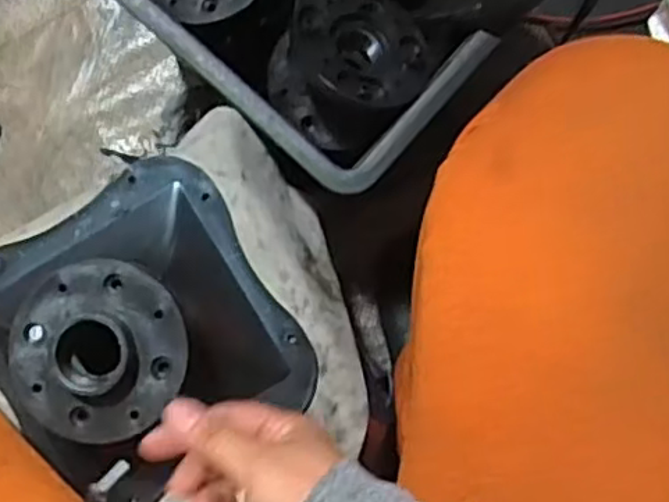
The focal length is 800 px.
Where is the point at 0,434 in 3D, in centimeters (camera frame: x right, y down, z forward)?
(-19.4, 10.7, 46.2)

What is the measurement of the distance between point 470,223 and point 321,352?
0.504 ft

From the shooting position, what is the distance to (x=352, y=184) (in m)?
0.508

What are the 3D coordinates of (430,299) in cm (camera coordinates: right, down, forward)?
(4.8, 2.4, 40.6)

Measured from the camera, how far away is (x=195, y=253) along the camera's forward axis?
0.489 meters

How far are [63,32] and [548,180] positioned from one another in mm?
565

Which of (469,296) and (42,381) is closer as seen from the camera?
(469,296)

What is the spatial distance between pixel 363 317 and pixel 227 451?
0.371 metres

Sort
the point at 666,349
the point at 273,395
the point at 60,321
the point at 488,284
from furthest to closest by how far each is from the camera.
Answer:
the point at 273,395
the point at 60,321
the point at 488,284
the point at 666,349

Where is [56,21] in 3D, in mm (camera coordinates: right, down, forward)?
(-272, -224, 758)

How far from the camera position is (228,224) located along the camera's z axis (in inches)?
19.56

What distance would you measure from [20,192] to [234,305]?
375mm

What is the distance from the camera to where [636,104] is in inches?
13.87

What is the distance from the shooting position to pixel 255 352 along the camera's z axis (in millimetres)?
484

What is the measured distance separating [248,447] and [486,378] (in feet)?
0.380

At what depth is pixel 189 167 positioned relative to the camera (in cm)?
49.8

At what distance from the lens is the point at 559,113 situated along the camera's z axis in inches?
14.34

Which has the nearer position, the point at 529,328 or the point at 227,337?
the point at 529,328

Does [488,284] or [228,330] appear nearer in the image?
[488,284]

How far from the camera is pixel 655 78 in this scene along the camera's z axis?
0.353m

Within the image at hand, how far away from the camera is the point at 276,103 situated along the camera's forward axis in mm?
555

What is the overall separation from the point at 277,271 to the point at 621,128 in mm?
226

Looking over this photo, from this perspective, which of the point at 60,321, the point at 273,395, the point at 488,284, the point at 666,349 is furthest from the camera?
the point at 273,395
